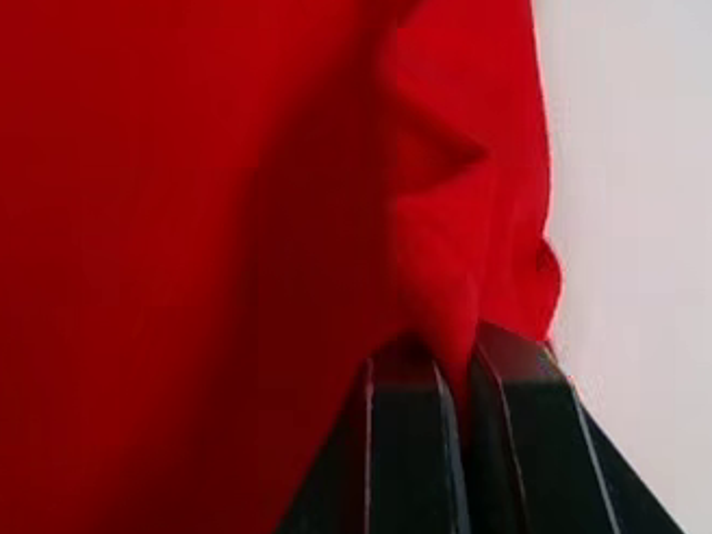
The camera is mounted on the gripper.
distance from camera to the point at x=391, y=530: 6.1 cm
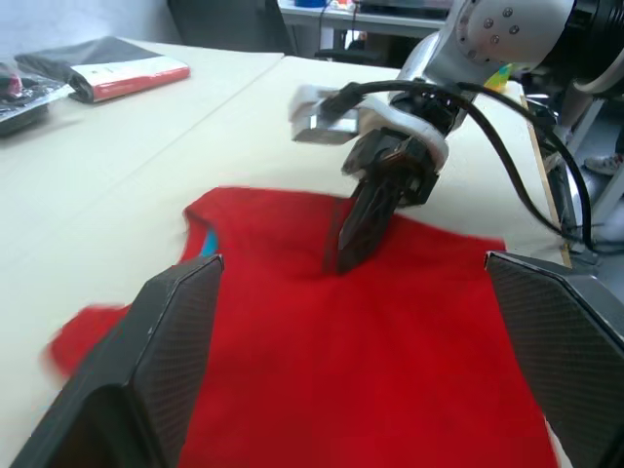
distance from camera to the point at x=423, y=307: 23.7 cm
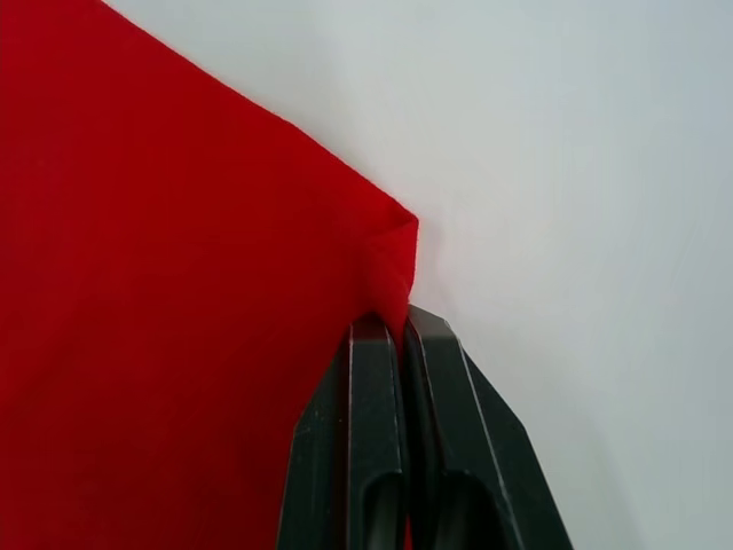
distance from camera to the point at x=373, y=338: 7.4 cm
